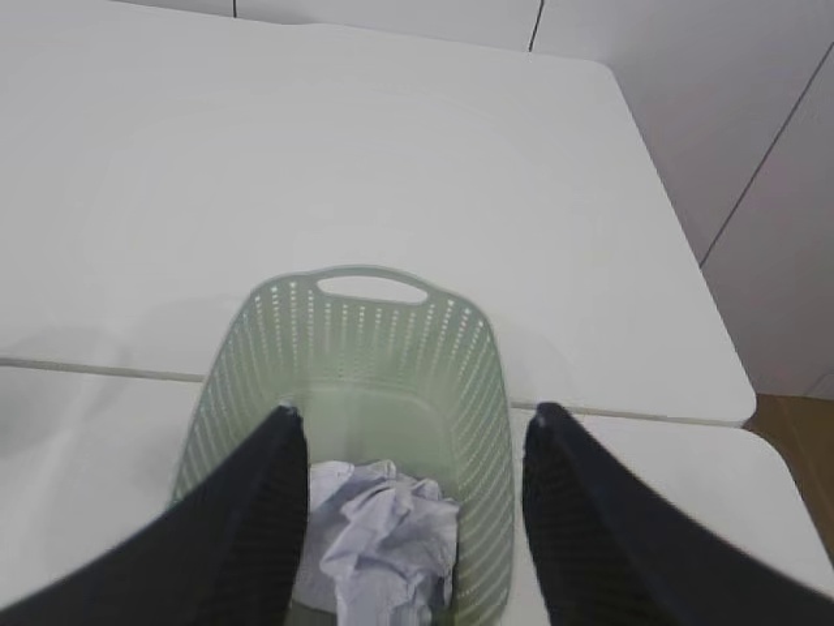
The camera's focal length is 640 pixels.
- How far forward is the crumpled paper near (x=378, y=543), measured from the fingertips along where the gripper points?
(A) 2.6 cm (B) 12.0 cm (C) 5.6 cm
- B
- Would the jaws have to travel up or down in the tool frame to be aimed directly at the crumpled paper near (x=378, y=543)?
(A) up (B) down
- B
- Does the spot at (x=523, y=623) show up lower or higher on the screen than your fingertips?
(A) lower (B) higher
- A
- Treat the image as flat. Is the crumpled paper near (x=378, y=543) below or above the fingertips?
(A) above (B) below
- B
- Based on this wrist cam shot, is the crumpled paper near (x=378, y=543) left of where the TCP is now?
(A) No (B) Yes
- B
